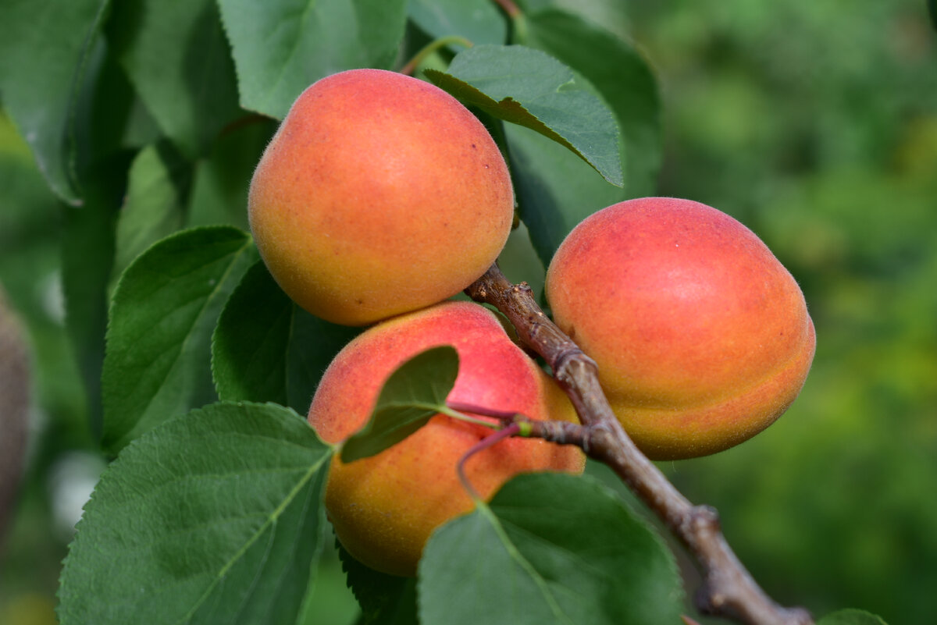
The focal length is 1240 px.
<question>I'd like to know the distance between point 158,378 and the apricot at 432,452.</question>
<answer>Around 0.091 m, point to point.</answer>
<question>Depth check: which is nearer the camera, point 278,385 or the apricot at 432,452?</question>
<answer>The apricot at 432,452 is in front.</answer>
<question>distance camera point 158,378</question>
<answer>I'd estimate 0.278 m.</answer>
<question>depth from camera for the sunlit leaf at 406,402</question>
<answer>Its depth is about 0.206 m.</answer>
<question>Estimate depth: the apricot cluster at 436,233.</question>
<answer>About 0.226 m from the camera.</answer>
<question>Looking at this photo, what's the depth of point 291,500?</question>
<answer>It's roughly 0.213 m from the lens.</answer>
<question>Please report the distance between the lens and point 311,502.</question>
<answer>Approximately 0.211 m.</answer>
